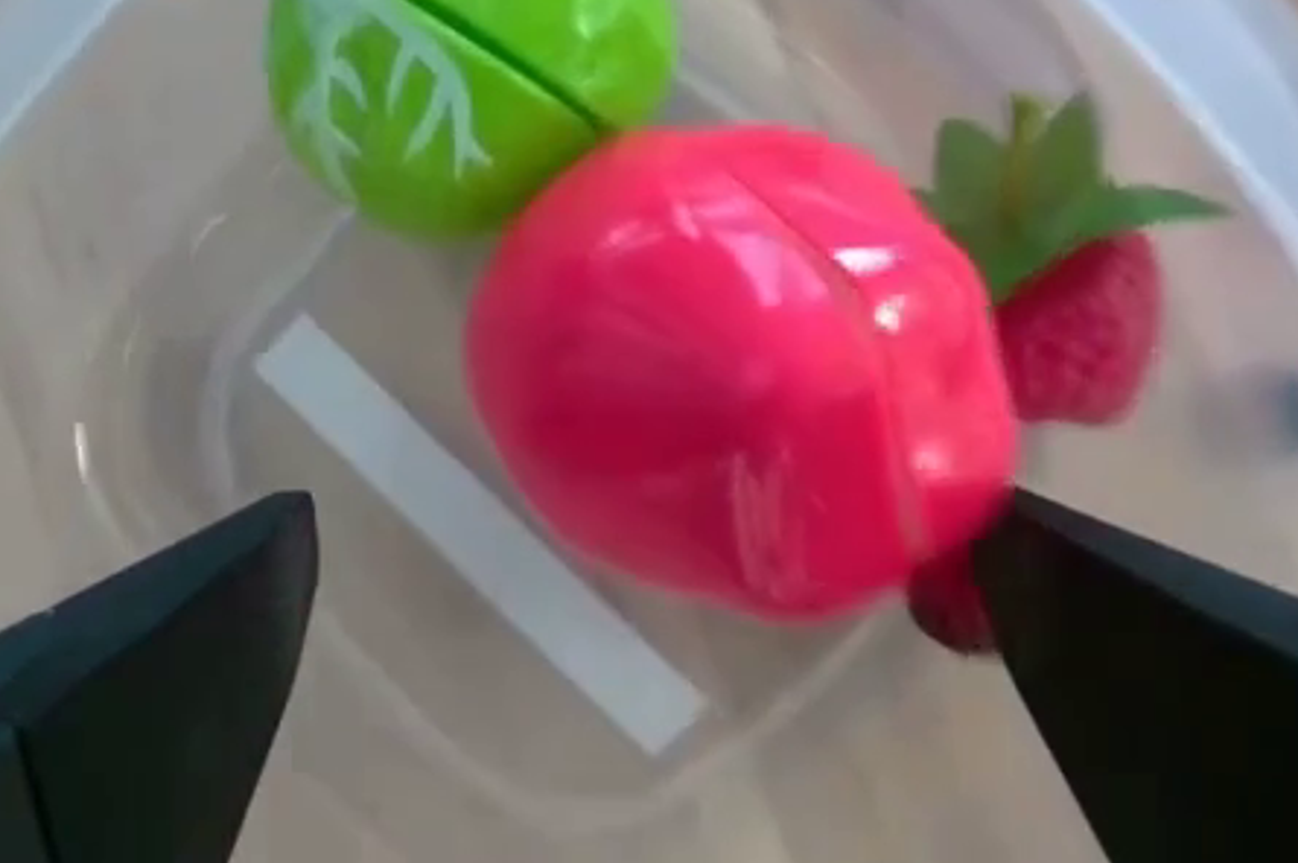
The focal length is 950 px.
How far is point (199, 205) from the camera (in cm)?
15.1
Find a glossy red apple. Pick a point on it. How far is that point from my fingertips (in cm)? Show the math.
Where the fingertips would meet: pixel (661, 530), depth ≈ 10.9 cm
Glossy red apple: pixel (739, 392), depth ≈ 8.1 cm
Ahead = object depth - fingertip depth = 8.1 - 10.9 = -2.8 cm
Right of the fingertips ≈ 0.4 cm
Down from the fingertips ≈ -1.7 cm
Total distance = √(ahead² + right² + down²) = √((-2.8)² + 0.4² + (-1.7)²) = 3.3 cm
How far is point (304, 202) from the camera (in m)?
0.15
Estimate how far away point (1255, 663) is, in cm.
6.8
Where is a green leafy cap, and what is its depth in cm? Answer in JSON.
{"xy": [1025, 202], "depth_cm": 12.8}
